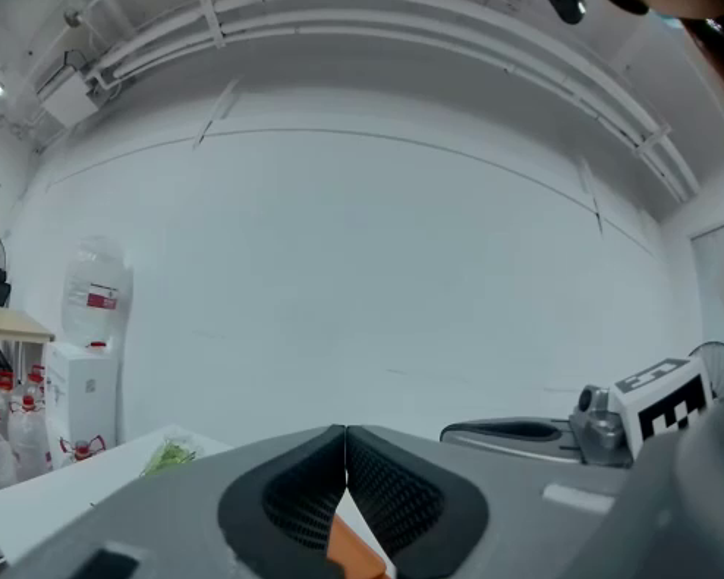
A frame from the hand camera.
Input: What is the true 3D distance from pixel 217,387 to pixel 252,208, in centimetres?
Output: Approximately 79.3 cm
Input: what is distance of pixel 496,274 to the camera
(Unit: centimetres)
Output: Approximately 90.3 cm
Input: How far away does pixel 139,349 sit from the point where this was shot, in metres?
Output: Approximately 0.738 m
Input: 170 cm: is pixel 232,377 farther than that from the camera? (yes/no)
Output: No
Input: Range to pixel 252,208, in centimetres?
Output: Approximately 92.5 cm
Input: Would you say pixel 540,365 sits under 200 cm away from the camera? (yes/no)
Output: Yes
